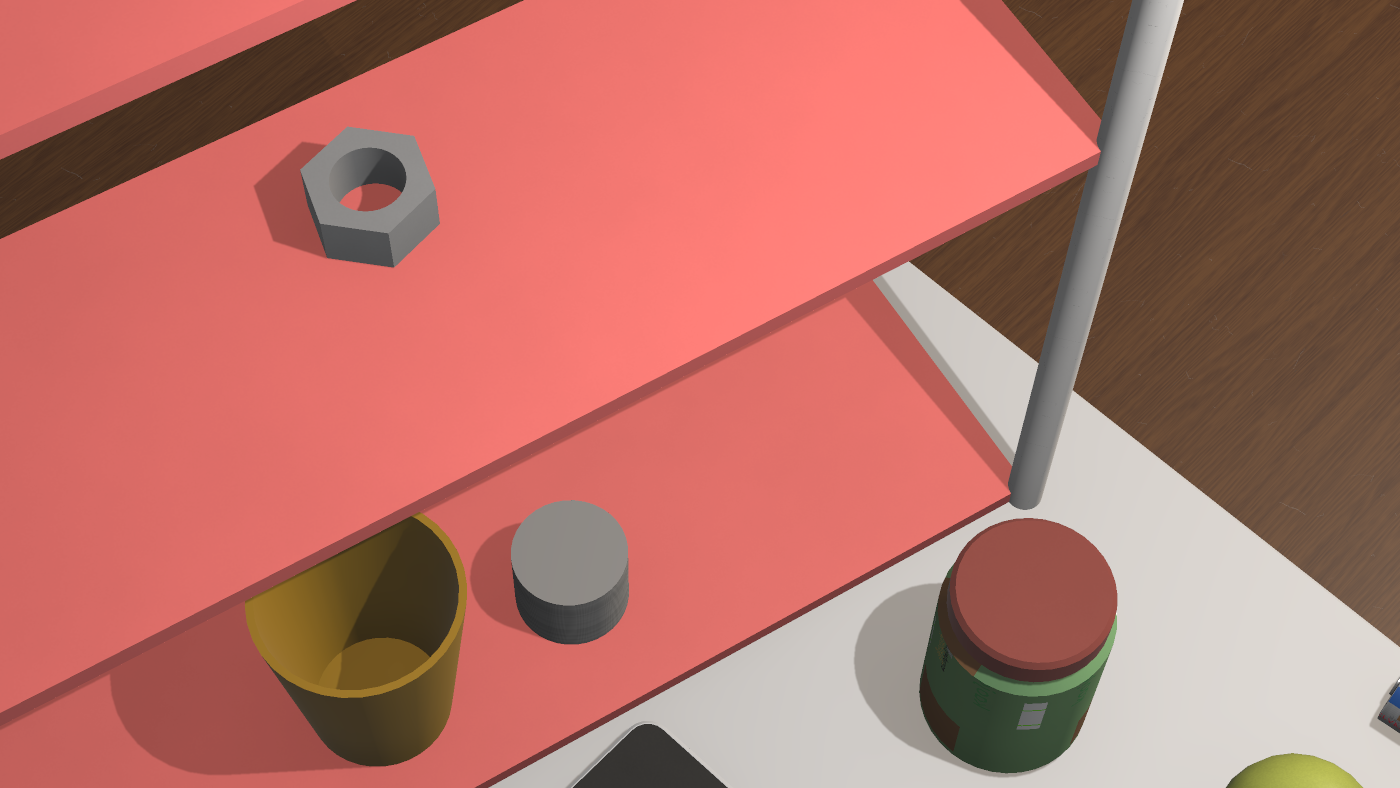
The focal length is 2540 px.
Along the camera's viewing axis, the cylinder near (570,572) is 39 in out.
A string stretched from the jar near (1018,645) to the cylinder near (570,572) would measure 7 in.
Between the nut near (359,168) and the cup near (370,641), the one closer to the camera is the nut.
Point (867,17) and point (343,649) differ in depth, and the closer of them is point (867,17).
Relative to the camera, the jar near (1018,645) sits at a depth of 36 in.
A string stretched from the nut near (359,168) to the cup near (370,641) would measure 10 in.
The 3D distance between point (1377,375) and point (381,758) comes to 41 in.
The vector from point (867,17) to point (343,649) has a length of 13 in.
